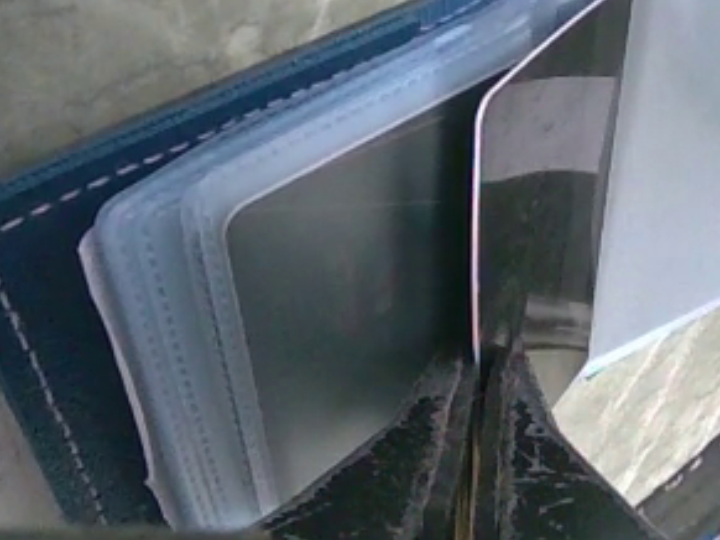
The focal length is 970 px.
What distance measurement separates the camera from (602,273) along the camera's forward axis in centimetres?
17.7

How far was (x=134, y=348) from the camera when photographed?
0.364 feet

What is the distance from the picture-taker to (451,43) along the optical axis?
123 mm

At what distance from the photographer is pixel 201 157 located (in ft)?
0.35

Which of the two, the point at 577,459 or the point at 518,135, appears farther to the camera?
the point at 518,135

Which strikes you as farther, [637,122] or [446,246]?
[637,122]

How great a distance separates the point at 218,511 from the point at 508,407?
4.2 centimetres

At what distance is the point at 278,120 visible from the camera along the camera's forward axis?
0.11 meters

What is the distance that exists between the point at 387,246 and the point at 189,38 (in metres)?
0.04

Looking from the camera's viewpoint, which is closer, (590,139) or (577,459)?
(577,459)

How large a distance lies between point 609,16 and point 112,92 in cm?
7.4

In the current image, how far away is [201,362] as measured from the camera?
0.386ft

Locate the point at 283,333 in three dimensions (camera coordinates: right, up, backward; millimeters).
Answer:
(-9, -8, -124)

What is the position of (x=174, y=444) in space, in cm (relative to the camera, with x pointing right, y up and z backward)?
(-2.2, -2.1, -12.1)

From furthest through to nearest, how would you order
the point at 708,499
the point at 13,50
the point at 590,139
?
the point at 708,499
the point at 590,139
the point at 13,50

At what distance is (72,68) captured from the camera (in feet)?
0.33

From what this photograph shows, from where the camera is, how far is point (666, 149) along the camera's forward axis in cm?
17.0

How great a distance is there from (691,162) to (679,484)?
0.15 m

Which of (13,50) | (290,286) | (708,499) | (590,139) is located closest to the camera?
(13,50)

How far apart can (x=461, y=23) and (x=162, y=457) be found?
0.07 m

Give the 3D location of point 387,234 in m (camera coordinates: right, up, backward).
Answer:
(0.004, 0.005, -0.129)

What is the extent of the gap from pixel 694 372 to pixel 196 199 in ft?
0.63

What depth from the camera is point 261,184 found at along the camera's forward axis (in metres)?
0.11
